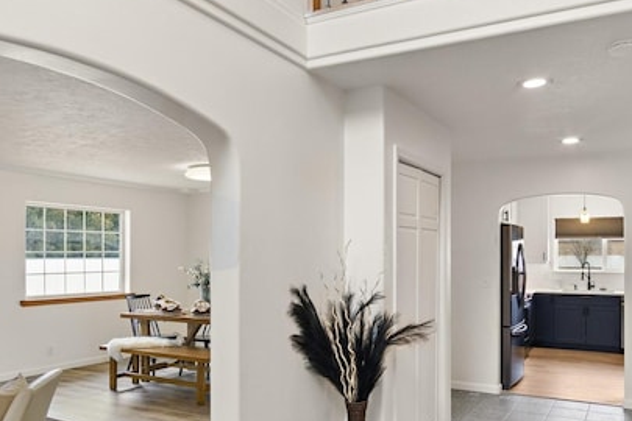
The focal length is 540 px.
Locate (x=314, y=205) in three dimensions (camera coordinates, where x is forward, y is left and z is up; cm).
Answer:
(324, 1, 3)

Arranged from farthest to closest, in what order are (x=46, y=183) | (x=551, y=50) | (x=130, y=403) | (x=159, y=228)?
(x=159, y=228) > (x=46, y=183) > (x=130, y=403) > (x=551, y=50)

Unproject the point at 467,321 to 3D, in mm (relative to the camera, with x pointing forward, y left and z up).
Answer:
(5945, -1736, -1279)

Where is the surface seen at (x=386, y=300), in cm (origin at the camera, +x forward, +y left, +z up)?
(335, -45, -57)

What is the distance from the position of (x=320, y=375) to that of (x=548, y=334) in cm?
651

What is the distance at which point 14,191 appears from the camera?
662 cm

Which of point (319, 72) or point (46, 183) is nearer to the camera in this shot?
point (319, 72)

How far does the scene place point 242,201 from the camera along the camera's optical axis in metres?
2.67

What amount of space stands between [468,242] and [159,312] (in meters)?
3.62

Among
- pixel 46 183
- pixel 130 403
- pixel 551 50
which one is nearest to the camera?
pixel 551 50

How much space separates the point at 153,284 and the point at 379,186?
5.82 metres

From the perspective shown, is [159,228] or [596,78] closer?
[596,78]

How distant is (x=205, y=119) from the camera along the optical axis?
2.55 metres

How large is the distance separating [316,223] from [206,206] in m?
5.78

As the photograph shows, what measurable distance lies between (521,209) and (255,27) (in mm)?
7649

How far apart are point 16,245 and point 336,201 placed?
15.9ft

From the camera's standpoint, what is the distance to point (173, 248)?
28.4ft

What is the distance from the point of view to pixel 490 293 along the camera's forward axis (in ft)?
19.2

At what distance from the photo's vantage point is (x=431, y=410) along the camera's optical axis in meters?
4.11

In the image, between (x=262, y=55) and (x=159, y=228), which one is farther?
(x=159, y=228)

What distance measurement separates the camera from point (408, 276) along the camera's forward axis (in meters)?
3.79

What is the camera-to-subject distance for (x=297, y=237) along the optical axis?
10.1 ft

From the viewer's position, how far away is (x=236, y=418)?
254 cm
